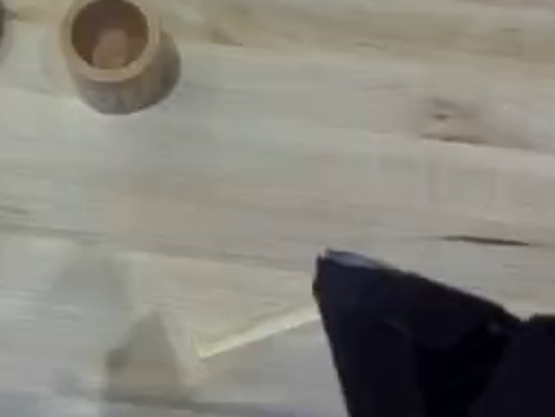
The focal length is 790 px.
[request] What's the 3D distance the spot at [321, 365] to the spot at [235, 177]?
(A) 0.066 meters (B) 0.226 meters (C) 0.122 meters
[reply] C
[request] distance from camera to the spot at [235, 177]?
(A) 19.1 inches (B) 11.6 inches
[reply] A
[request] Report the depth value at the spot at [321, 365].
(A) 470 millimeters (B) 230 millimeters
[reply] A
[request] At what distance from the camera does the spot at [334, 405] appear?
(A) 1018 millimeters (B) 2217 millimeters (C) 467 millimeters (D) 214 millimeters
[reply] C
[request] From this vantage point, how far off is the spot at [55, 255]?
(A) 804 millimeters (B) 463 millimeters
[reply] B
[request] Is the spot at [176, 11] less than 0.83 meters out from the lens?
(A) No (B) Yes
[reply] B
